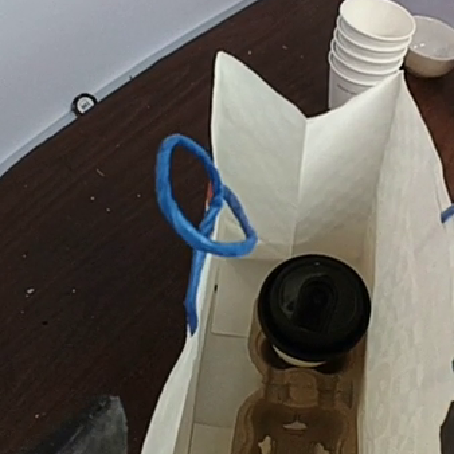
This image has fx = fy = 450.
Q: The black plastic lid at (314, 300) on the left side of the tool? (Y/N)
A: N
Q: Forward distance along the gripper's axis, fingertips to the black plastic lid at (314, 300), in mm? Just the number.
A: 218
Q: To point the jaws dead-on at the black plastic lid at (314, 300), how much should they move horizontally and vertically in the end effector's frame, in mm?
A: 24 right, 133 down
